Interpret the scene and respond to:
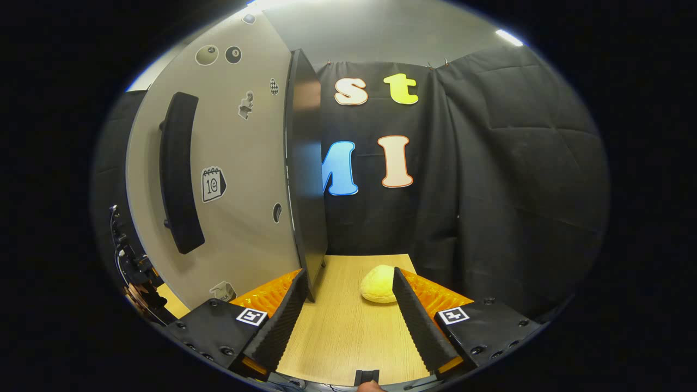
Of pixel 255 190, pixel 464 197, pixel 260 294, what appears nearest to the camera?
pixel 260 294

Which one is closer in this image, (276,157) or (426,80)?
(276,157)

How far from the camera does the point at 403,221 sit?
34.58 inches

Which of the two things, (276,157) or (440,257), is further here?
(440,257)

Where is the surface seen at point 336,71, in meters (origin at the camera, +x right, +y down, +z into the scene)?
(-0.081, -0.922, 0.811)

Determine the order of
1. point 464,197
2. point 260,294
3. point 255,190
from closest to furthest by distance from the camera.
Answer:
point 260,294
point 255,190
point 464,197

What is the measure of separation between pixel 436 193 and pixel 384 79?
800 millimetres

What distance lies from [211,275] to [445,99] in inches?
45.53

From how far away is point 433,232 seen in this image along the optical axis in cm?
83.4

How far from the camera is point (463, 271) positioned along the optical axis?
0.684m

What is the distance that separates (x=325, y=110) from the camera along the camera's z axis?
0.831 m

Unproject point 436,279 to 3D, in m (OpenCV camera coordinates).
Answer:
(0.507, 0.525, 0.833)

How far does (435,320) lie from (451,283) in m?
0.987

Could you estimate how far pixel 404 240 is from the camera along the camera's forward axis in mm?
894

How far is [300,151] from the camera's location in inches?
16.57

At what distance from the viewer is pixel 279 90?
0.294 meters

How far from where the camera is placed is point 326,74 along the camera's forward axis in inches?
32.01

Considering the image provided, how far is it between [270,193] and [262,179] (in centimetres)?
3.9

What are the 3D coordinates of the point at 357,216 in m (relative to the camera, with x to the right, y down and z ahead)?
(0.041, 0.095, 0.899)

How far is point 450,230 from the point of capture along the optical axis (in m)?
0.790

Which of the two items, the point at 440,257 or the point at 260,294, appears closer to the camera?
the point at 260,294

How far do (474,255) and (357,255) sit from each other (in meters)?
0.624

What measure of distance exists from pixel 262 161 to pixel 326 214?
64.4cm
